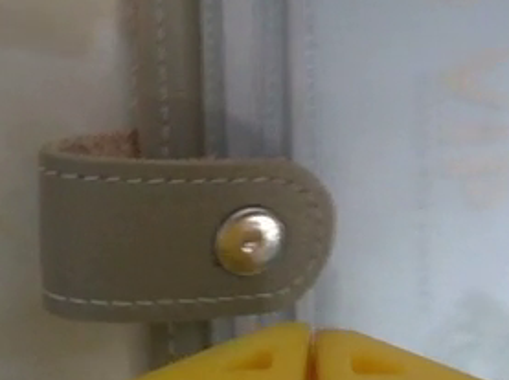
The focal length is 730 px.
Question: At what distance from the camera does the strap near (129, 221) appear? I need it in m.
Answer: 0.093 m.

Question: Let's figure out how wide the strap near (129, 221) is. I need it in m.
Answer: My estimate is 0.022 m.

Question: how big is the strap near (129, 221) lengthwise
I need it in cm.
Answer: Roughly 3.9 cm at its longest.

